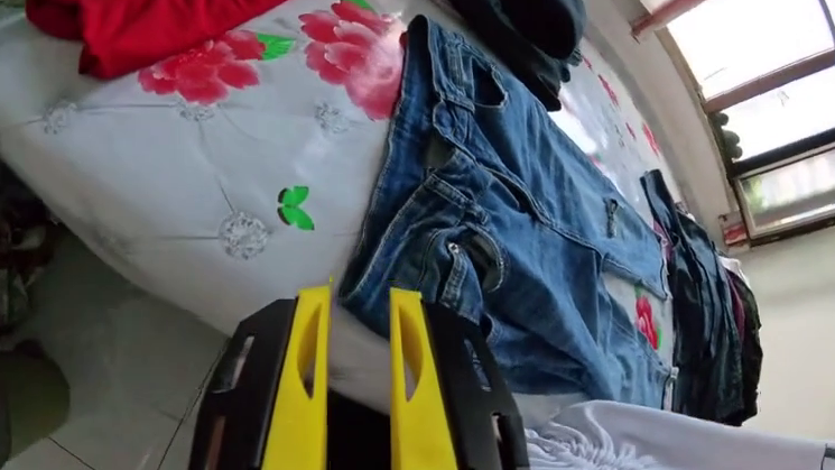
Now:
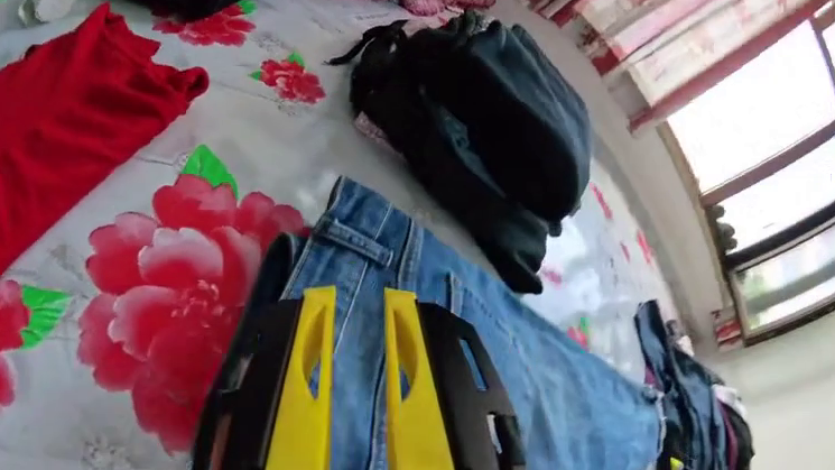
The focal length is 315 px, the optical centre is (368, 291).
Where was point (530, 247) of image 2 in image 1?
[549, 79]
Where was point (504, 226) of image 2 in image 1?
[530, 62]
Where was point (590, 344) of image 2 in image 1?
[603, 171]
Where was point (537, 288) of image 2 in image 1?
[557, 106]
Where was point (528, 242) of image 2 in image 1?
[547, 75]
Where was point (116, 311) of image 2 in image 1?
[326, 51]
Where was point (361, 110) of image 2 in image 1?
out of view
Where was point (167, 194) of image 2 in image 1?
[337, 8]
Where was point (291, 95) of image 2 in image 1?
out of view
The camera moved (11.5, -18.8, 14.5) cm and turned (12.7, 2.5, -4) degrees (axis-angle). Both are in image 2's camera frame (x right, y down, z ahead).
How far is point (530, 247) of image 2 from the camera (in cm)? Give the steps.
Match in image 1: (549, 79)
Lens distortion: too large to triangulate
Depth ≈ 36.2 cm
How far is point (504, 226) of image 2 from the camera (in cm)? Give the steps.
Match in image 1: (530, 62)
Lens distortion: too large to triangulate
Depth ≈ 34.1 cm
